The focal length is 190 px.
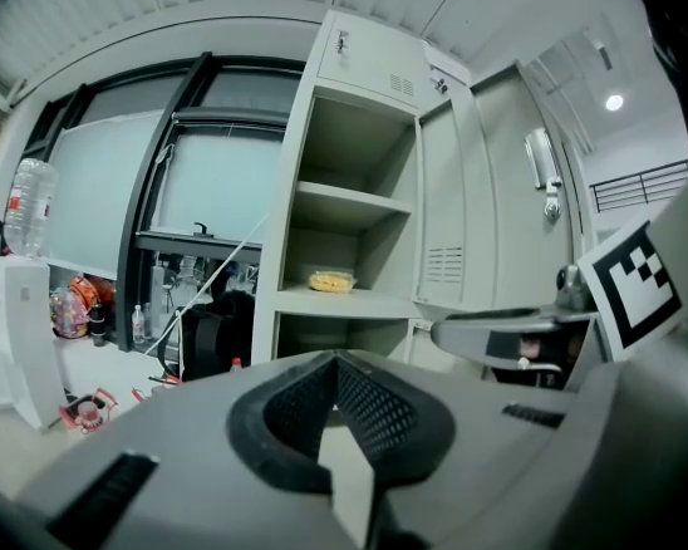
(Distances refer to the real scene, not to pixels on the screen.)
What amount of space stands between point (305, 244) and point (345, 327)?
35.6 cm

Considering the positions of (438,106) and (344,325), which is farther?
(344,325)

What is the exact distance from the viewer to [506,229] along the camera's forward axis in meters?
0.217

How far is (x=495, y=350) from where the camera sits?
4.39 inches

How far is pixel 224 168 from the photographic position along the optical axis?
2.907 feet

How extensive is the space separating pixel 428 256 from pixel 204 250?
1018 millimetres

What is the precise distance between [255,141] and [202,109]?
42.5cm

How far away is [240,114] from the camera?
2.657 feet

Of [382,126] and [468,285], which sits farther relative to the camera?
[382,126]

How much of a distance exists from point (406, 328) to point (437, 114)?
46.6cm

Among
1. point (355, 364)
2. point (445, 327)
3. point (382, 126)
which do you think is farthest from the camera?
point (382, 126)

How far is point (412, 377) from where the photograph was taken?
0.266 ft

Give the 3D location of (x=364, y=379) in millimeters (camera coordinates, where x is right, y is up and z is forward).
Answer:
(10, -50, 86)

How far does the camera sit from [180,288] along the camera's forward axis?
0.896 metres

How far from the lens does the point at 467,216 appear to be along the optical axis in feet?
0.876

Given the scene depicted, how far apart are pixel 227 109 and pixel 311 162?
845 mm

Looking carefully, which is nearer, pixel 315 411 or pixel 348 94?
pixel 315 411

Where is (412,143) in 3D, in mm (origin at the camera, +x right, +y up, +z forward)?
(175, 322, 396)

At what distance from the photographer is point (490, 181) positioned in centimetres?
22.9

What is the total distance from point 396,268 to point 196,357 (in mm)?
733

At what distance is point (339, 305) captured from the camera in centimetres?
30.3

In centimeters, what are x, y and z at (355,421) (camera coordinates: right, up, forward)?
(0.7, -8.0, 9.0)

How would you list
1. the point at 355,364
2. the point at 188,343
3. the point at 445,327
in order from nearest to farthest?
the point at 355,364, the point at 445,327, the point at 188,343
